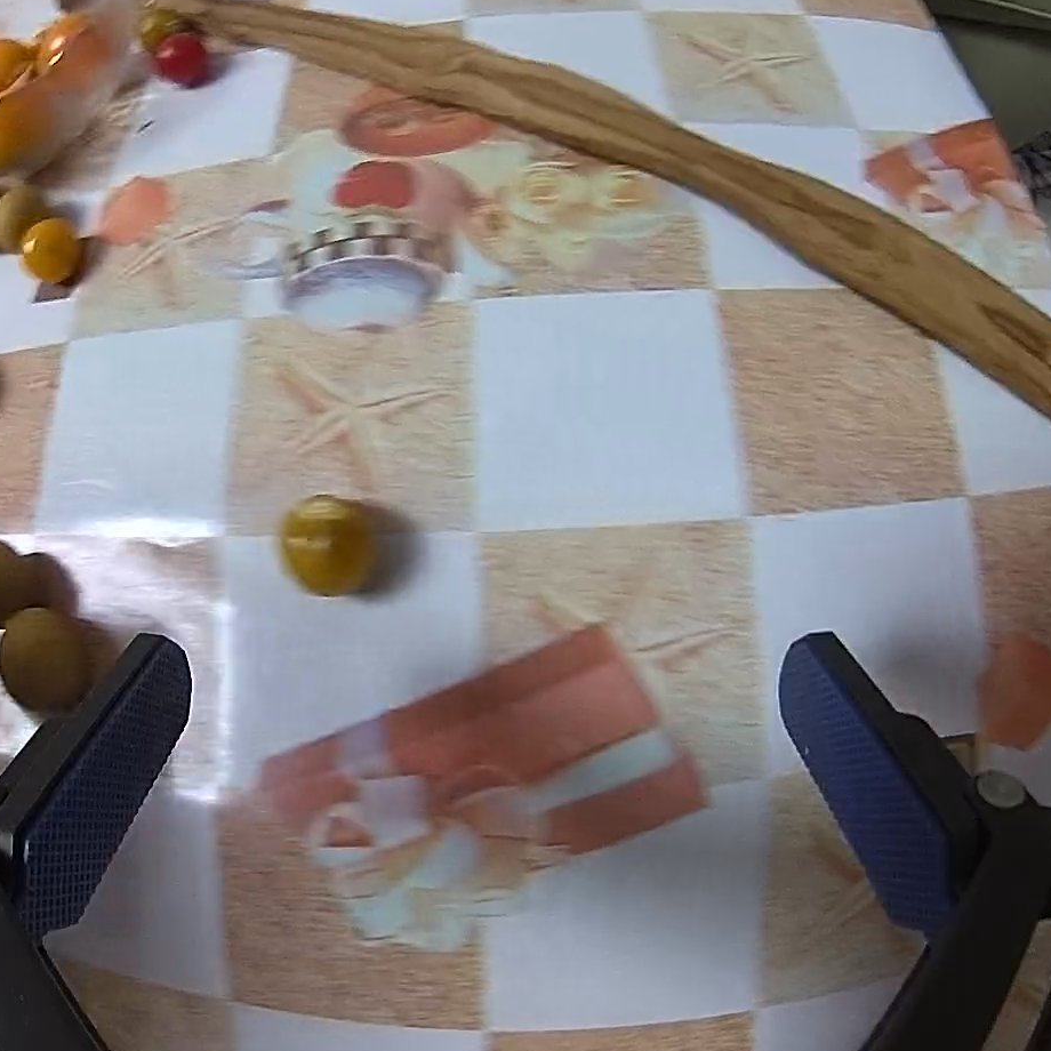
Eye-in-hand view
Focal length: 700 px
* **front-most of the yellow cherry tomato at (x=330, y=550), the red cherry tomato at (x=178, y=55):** The yellow cherry tomato.
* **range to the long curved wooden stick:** 7 inches.
